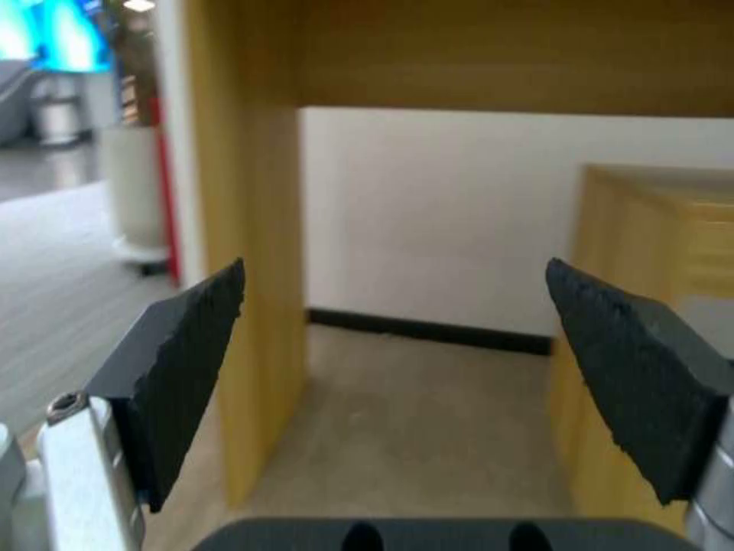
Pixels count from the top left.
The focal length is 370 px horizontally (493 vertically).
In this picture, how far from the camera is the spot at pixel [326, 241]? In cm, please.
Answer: 120.5 centimetres.
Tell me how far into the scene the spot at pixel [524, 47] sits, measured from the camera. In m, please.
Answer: 0.749 metres.
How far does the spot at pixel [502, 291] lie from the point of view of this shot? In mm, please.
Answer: 1122 millimetres.
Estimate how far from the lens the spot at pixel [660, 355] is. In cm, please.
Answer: 8.1 centimetres.
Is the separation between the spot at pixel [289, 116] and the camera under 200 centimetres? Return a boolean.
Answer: True
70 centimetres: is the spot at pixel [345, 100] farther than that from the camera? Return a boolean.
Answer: True
